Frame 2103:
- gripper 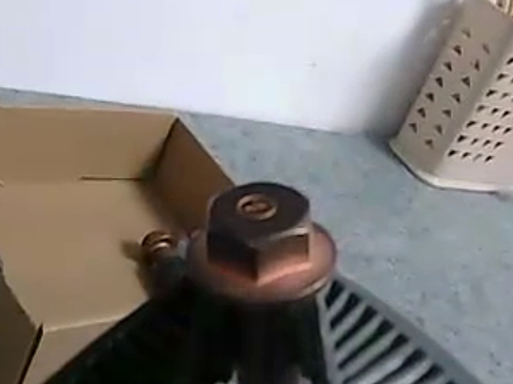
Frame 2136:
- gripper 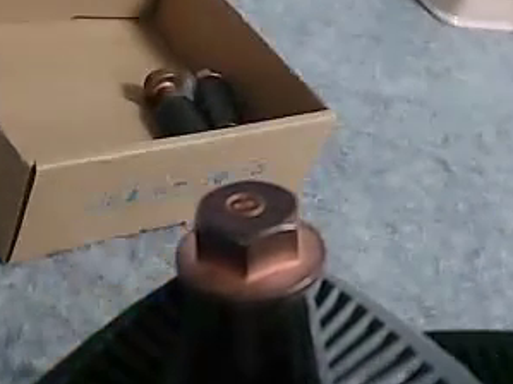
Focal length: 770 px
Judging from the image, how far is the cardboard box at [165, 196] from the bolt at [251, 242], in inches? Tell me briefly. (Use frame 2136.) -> About 8.1in apart.
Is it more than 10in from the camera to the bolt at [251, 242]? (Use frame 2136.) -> No
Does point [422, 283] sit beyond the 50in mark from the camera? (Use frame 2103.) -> No
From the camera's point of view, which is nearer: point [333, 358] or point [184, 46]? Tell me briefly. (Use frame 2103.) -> I'd say point [333, 358].
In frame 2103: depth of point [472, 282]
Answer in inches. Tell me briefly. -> It's roughly 23.1in from the lens.
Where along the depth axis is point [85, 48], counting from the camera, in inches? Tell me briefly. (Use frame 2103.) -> 20.9in, roughly.
